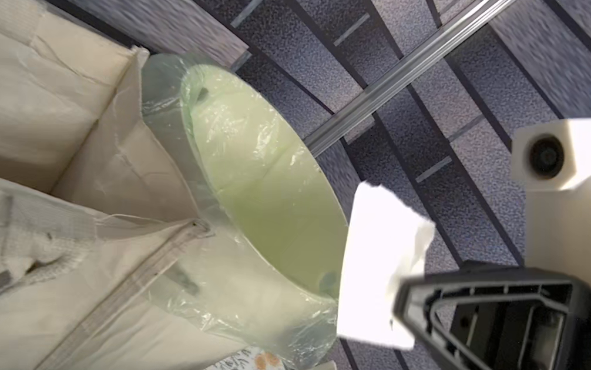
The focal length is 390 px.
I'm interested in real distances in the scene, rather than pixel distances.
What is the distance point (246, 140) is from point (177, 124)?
20.1 centimetres

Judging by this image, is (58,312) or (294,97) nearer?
(58,312)

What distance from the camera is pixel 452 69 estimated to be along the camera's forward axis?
0.759 meters

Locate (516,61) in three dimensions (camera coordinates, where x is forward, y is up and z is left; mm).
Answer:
(701, 201, -389)

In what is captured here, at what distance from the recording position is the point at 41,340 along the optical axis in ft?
1.034

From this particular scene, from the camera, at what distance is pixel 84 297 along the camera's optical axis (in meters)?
0.293

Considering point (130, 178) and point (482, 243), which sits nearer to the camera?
point (130, 178)

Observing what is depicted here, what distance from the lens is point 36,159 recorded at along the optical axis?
0.318 m

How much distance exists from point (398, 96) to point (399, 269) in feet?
2.293

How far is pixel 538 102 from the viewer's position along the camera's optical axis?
0.670 m

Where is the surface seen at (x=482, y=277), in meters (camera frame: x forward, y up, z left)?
(0.164, -0.037, -0.079)

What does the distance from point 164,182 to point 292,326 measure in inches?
6.21

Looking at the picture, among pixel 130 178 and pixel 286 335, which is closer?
pixel 130 178

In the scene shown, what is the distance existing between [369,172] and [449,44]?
0.879 feet

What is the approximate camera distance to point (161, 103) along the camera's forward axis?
31.5cm

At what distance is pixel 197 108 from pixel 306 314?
0.814ft

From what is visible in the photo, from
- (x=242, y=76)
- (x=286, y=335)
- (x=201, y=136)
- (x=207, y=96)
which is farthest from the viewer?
(x=242, y=76)

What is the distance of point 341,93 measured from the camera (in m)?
0.791

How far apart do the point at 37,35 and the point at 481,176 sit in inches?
25.84

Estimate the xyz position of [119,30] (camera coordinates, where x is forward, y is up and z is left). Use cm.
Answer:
(50.0, 17.3, 21.3)

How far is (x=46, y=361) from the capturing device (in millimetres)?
334

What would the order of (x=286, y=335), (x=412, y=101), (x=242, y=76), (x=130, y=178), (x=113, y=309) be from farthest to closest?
(x=412, y=101), (x=242, y=76), (x=286, y=335), (x=113, y=309), (x=130, y=178)

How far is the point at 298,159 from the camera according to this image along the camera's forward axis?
0.524m
